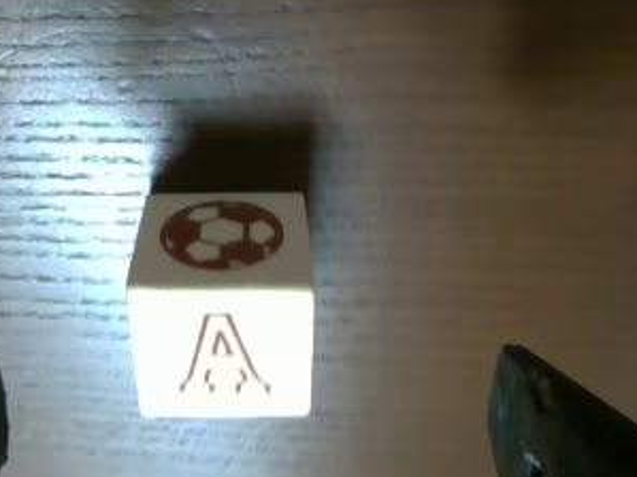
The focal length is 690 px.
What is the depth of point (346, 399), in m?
0.160
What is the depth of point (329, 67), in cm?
12.3
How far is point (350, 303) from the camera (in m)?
0.147
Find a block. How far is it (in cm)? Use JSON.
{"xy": [220, 277], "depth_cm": 11.2}
